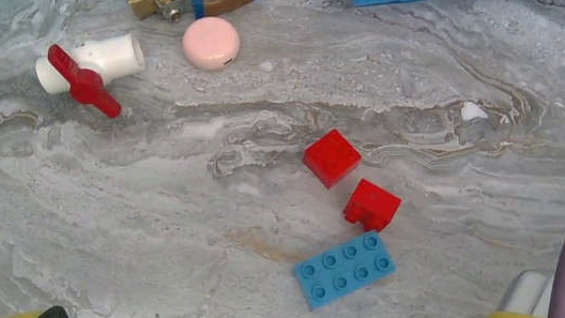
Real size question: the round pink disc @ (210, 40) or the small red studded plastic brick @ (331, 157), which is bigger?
The round pink disc.

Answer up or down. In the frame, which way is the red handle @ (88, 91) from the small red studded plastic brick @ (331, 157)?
Up.

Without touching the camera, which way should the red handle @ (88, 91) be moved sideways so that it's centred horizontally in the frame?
Right.

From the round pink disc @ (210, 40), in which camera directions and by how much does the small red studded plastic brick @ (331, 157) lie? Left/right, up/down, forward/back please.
Right 3.8 in, down 4.0 in and back 1.6 in.

